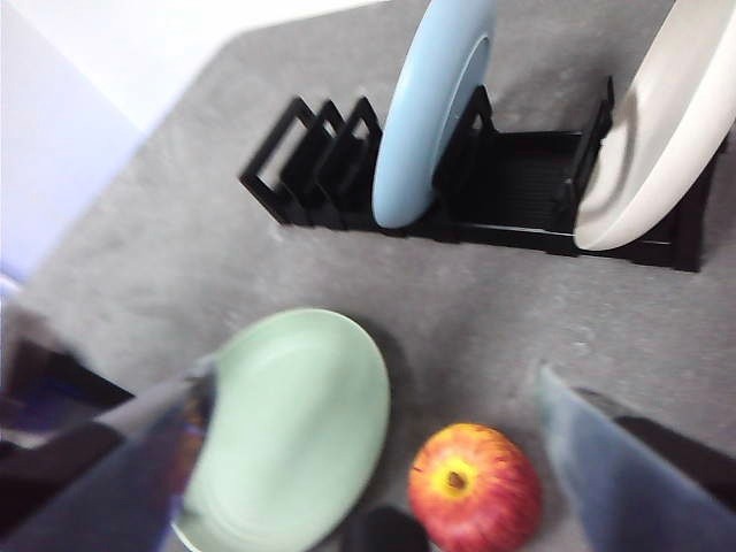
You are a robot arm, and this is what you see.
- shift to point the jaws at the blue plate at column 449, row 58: 4 cm to the right, then 8 cm up
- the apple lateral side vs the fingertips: right
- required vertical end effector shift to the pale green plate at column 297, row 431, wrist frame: 19 cm down
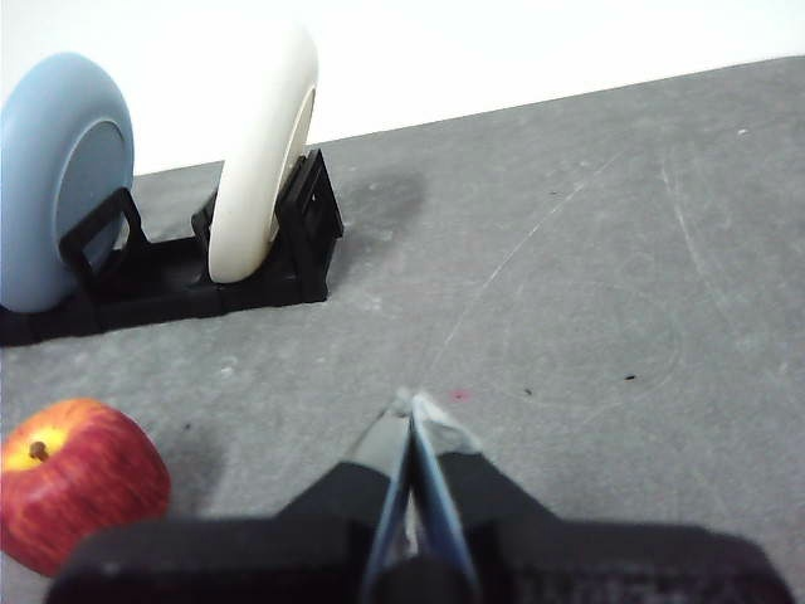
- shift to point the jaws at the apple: 13 cm to the left, then 8 cm down
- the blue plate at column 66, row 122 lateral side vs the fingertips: left
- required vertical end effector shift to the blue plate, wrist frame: 5 cm up
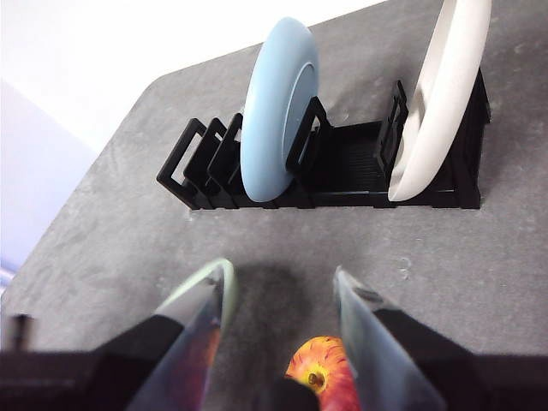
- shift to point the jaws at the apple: 3 cm to the right, then 14 cm down
